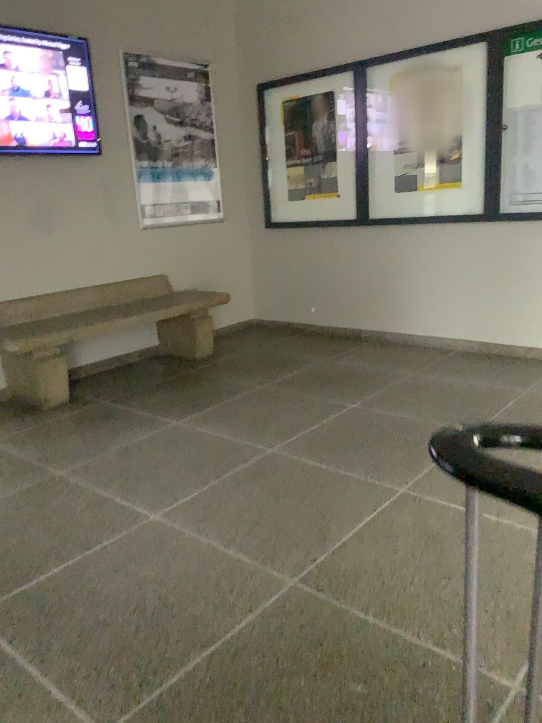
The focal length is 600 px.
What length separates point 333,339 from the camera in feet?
15.7

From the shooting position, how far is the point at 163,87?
450cm

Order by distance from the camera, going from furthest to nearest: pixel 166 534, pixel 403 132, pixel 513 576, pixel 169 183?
pixel 169 183
pixel 403 132
pixel 166 534
pixel 513 576

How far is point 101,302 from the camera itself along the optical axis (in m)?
4.18

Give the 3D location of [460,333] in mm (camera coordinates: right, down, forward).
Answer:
(1333, -142, 4203)

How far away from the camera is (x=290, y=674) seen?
1494 mm

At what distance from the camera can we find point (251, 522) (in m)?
2.21

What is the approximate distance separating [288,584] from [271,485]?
2.20 ft

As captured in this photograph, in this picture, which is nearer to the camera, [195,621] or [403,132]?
[195,621]

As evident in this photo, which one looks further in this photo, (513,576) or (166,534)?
(166,534)

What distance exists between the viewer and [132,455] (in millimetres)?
2895

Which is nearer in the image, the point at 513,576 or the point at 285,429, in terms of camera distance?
the point at 513,576

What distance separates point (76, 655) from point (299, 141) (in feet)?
13.3

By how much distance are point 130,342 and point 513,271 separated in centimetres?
270

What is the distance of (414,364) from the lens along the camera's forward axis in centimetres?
402

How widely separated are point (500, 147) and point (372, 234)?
1.07 m

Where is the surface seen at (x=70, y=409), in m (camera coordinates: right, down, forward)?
(-1.19, 0.33, 3.58)

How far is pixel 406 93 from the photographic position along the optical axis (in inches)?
160

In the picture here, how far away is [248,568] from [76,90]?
3.35 m

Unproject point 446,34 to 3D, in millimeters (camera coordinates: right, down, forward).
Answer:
(1121, -2032, 3818)

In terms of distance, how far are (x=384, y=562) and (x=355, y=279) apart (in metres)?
3.05

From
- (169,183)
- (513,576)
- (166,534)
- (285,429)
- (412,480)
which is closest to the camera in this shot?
(513,576)

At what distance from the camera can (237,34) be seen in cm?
493
